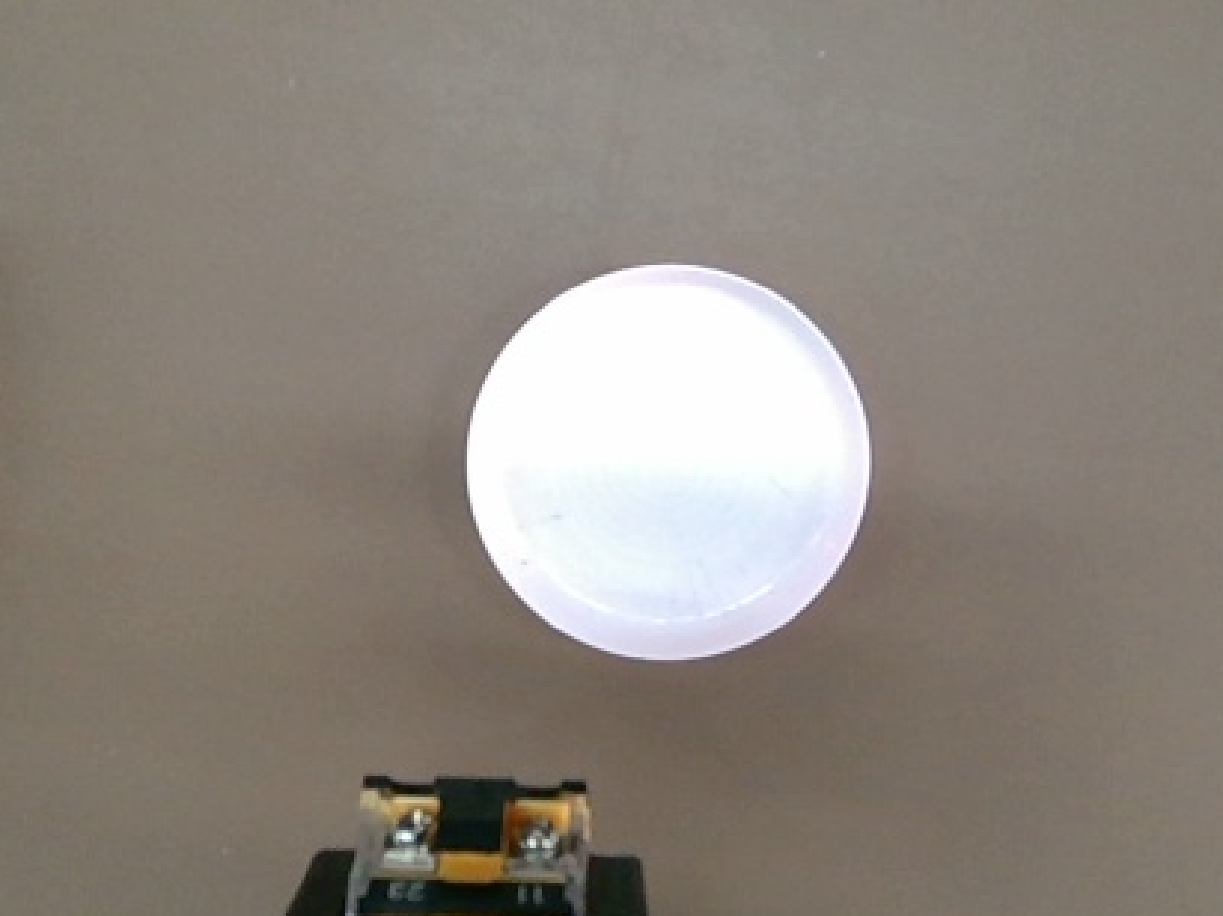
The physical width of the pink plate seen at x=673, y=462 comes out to 18.5 cm.
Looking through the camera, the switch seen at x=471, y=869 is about 13.8 cm away.
